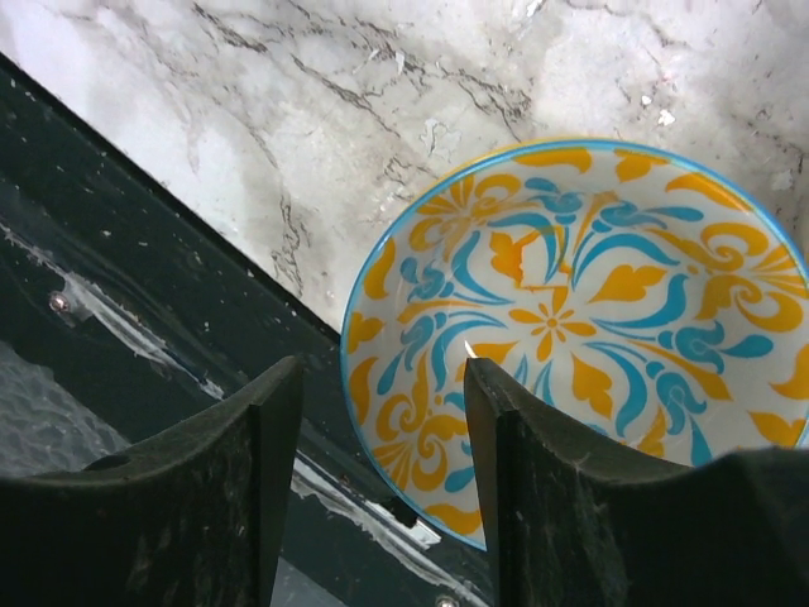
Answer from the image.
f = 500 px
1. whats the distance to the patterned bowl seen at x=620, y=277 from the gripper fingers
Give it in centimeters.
Distance is 8.1 cm.
